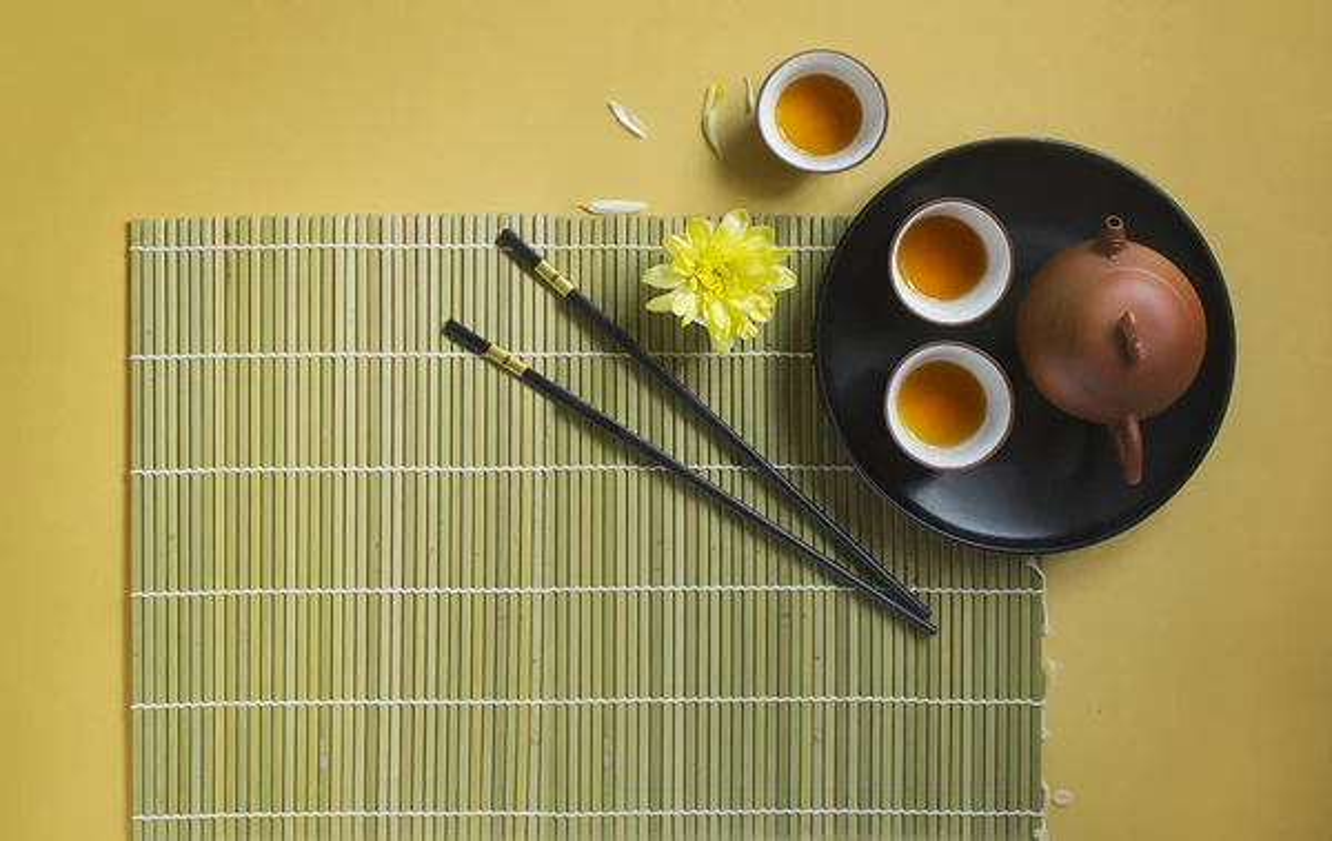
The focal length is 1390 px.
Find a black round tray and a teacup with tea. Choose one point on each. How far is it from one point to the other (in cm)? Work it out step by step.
Black round tray: pixel (1042, 440), depth ~ 59.7 cm
Teacup with tea: pixel (949, 407), depth ~ 58.5 cm
Offset across the image ~ 4.5 cm
Depth offset = 59.7 - 58.5 = 1.2 cm
Total distance = sqrt(offset across the image**2 + depth offset**2) = sqrt(4.5**2 + 1.2**2) = 4.7 cm
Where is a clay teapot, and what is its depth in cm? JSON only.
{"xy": [1113, 336], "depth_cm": 53.9}
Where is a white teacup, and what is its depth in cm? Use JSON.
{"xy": [846, 78], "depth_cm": 59.6}
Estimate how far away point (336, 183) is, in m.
0.62
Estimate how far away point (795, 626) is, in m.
0.62
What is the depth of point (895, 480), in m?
0.59
